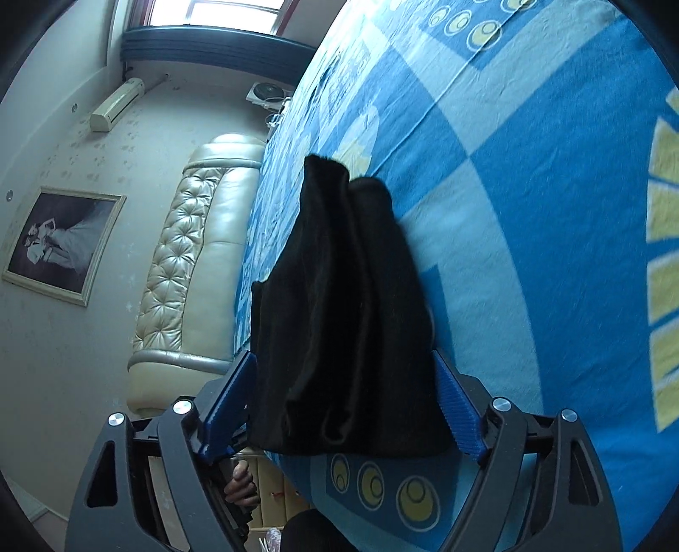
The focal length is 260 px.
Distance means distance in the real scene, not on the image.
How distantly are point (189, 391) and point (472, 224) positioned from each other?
1.171 metres

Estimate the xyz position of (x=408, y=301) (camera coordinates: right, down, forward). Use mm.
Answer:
(31, 8, 124)

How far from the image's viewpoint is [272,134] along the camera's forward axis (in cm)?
154.8

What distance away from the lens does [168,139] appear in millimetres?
1585

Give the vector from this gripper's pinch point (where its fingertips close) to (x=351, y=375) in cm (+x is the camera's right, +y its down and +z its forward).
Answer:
(0.3, 1.1, 0.2)

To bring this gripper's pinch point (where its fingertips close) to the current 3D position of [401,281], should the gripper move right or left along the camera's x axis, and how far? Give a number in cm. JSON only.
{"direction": "right", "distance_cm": 2.8}

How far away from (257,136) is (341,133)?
2.123 meters

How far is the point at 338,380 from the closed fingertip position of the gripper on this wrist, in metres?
0.017

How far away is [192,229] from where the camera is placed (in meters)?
1.240

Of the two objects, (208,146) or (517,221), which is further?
(208,146)

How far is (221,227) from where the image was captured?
49.64 inches

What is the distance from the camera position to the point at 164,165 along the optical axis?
1.516m

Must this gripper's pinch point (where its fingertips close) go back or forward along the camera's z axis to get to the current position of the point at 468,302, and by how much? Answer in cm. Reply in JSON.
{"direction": "back", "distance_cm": 2.3}

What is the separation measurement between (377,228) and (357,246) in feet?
0.052

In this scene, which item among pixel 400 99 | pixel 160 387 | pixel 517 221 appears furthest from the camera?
pixel 160 387

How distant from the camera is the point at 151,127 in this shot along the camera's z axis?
1533 millimetres

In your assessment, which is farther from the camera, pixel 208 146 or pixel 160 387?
pixel 208 146

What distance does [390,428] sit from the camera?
110 mm

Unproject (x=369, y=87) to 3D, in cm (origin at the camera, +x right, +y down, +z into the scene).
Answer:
(3.0, -23.0, 23.8)

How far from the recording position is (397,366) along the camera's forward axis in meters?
0.114

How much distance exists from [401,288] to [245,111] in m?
2.718

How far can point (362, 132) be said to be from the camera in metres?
0.235

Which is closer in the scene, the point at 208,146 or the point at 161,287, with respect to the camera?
the point at 161,287

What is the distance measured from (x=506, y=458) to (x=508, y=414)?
1.9 centimetres

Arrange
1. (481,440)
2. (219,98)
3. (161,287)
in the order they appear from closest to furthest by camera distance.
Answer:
(481,440) < (161,287) < (219,98)

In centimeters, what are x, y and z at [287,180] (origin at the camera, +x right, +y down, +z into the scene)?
(-13.7, -25.9, 59.5)

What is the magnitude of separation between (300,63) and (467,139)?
2848 millimetres
